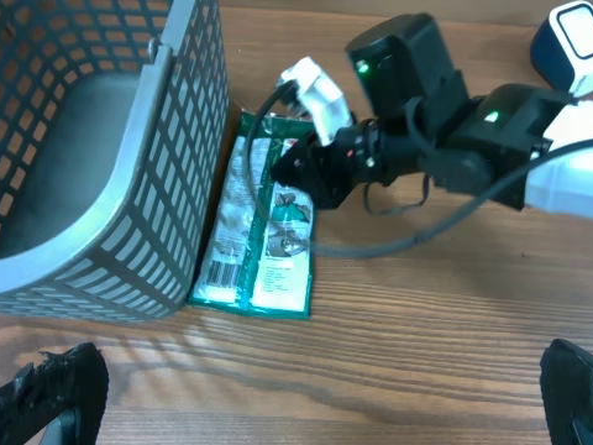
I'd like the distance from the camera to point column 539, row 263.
47.9 centimeters

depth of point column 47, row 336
47.9 centimeters

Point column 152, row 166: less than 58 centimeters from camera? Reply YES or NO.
YES

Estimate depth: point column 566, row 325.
44.4 centimeters

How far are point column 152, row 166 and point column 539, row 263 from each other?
45.8 centimeters

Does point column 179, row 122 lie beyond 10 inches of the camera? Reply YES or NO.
YES

